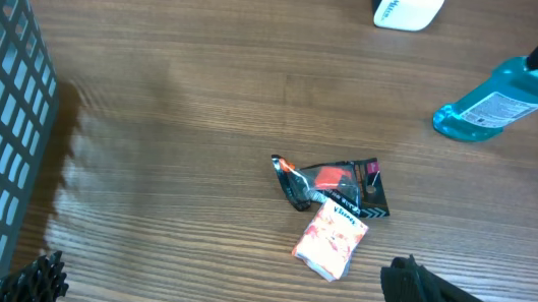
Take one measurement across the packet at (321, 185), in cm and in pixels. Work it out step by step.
Actual size ≈ 12.5 cm
Endpoints: (281, 184), (382, 188)
Apparent size = √((382 - 281)² + (188 - 184)²) = 101 px
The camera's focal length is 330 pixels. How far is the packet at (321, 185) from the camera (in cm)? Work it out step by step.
Depth = focal length · actual size / apparent size = 330 · 12.5 / 101 = 40.8 cm
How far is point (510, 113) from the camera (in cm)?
36.6
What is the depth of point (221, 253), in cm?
36.5
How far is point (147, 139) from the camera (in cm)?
41.1
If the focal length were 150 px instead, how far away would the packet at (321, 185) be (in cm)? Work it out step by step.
Depth = focal length · actual size / apparent size = 150 · 12.5 / 101 = 18.6 cm
